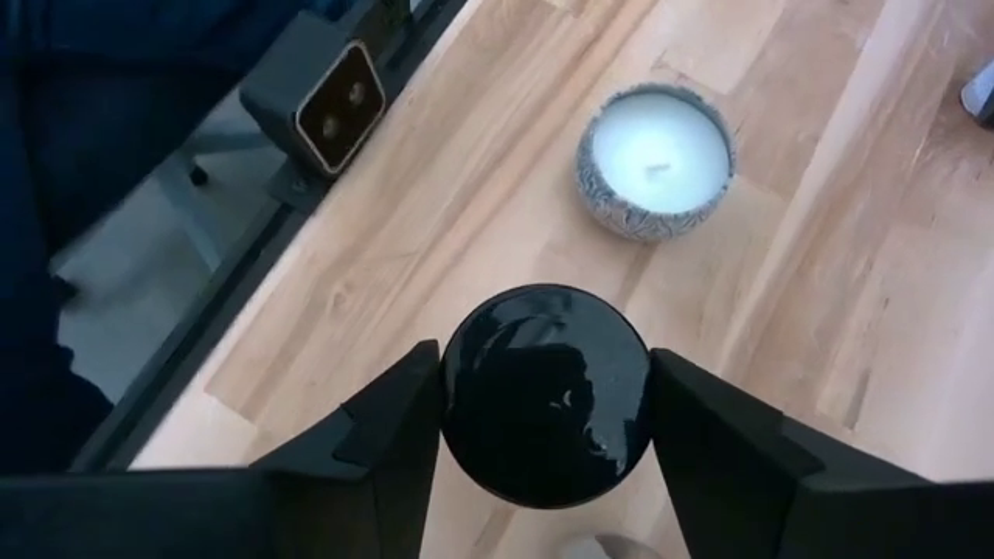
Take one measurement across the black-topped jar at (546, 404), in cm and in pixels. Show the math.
Physical span ~ 4.3 cm
Opposite edges: (546, 284), (546, 508)
Span in pixels = 508 - 284 = 224 px
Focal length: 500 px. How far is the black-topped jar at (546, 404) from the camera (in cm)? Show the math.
Depth = focal length * physical span / span in pixels = 500 * 4.3 / 224 = 9.6 cm
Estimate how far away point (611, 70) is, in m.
0.245
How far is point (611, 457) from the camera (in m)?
0.095
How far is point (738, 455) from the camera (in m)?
0.070
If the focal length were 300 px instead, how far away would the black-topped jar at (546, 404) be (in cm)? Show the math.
Depth = focal length * physical span / span in pixels = 300 * 4.3 / 224 = 5.8 cm
